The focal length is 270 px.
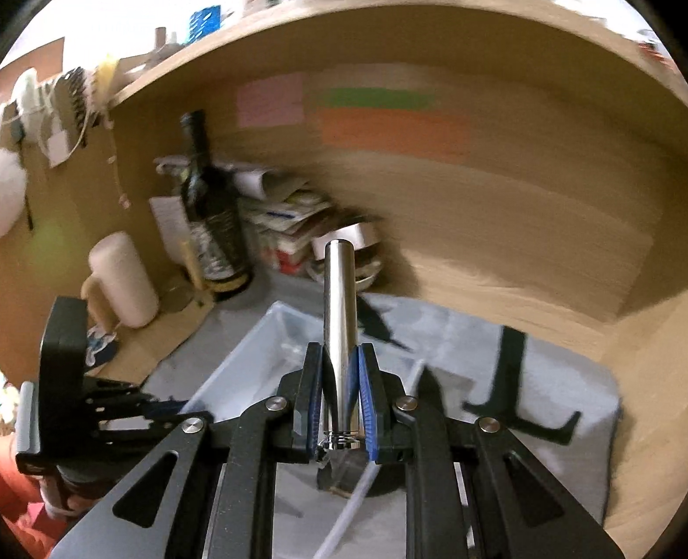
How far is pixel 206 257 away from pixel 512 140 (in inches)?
16.29

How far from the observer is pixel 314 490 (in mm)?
193

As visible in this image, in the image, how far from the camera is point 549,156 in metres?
0.23

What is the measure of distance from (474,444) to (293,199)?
38.2 centimetres

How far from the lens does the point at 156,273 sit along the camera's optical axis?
417mm

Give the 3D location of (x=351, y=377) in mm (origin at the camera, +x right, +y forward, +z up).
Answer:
(3, 106, -40)

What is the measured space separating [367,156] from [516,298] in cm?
30.9

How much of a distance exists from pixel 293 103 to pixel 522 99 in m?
0.32

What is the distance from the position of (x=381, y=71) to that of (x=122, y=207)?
17.17 inches

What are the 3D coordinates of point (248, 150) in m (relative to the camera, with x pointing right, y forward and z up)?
(-0.174, 0.436, 0.239)

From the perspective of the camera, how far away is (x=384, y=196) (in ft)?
1.25

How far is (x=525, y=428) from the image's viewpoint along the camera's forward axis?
8.76 inches

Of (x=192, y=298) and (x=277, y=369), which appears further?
(x=192, y=298)

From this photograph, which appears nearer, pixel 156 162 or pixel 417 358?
pixel 417 358

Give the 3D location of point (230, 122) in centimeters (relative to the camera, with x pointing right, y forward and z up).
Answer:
(-21.2, 41.6, 29.8)

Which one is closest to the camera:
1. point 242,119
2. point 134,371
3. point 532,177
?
point 532,177

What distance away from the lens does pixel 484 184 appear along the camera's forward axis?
300 mm

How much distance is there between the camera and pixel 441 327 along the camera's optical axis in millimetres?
349

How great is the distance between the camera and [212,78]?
35.4 cm

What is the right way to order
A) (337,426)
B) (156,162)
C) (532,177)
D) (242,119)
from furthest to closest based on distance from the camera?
(242,119) > (156,162) > (532,177) > (337,426)

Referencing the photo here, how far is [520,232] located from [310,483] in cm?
38.7

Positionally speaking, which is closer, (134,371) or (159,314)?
(134,371)

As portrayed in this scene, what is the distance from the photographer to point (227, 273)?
0.34 metres
